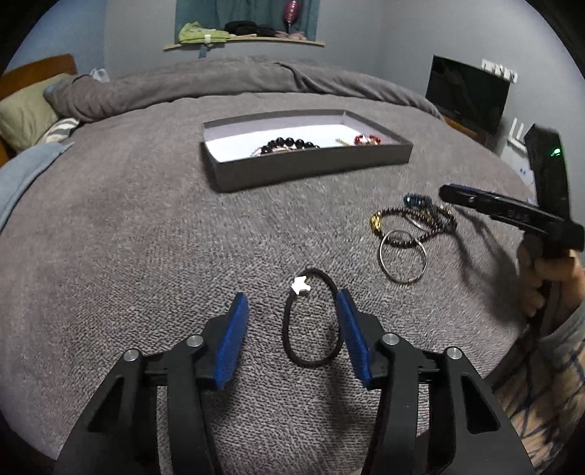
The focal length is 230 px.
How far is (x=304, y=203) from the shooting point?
8.35 inches

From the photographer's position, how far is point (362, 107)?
0.60 meters

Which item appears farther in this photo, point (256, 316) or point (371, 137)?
point (371, 137)

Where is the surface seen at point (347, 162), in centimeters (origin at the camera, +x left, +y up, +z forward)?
(-6.8, 9.7, 26.2)

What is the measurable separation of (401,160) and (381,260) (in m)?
0.22

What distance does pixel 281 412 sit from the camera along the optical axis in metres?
0.10

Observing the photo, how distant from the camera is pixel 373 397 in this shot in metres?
0.11

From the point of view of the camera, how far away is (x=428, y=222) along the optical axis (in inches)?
7.89

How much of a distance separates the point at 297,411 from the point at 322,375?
2.8 cm

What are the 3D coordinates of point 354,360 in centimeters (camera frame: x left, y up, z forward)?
(-2.4, -4.6, 7.6)

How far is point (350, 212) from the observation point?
0.21m

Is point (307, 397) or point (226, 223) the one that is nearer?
point (307, 397)

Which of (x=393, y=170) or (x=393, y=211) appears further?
(x=393, y=170)

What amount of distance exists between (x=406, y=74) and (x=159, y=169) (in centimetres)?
244.4

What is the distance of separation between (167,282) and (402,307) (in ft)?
0.54

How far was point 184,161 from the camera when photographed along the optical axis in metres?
0.28

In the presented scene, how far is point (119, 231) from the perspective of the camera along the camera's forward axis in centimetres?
17.1

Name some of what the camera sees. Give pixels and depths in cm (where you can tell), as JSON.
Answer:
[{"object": "grey blanket", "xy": [128, 238], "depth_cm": 16.3}, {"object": "white charm", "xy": [300, 285], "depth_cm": 14.1}, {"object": "grey shallow box", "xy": [311, 166], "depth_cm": 24.4}, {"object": "metal bangle", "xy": [402, 255]}, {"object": "black bead bracelet", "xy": [288, 143]}, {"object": "dark screen", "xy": [467, 91]}]
